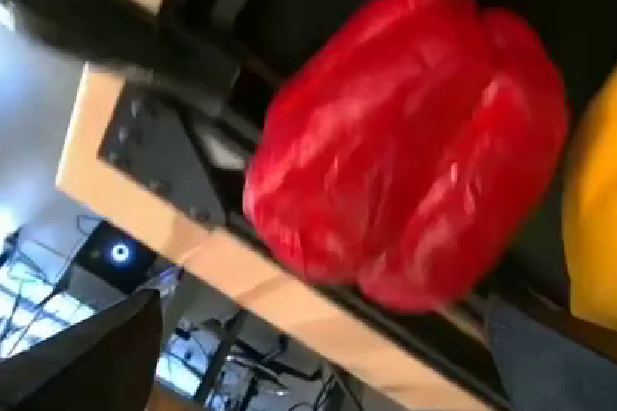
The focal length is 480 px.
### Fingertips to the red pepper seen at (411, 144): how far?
The separation between the fingertips and the red pepper seen at (411, 144) measures 4.1 cm.

